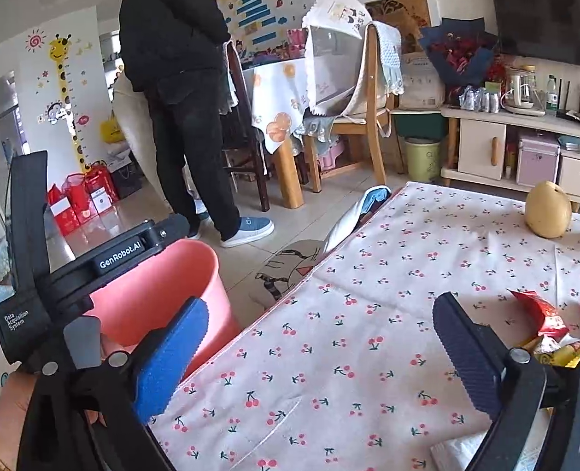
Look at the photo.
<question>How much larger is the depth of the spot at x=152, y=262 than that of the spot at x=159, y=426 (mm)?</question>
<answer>205 mm</answer>
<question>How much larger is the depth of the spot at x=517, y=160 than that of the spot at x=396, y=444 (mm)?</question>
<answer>873 mm</answer>
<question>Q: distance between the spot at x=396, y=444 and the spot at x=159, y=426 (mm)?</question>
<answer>212 mm</answer>
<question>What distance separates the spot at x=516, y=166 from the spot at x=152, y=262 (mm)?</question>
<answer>1525 mm</answer>
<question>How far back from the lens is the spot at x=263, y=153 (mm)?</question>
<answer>1456 mm</answer>
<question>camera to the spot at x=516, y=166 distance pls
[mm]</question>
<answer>1047 mm</answer>
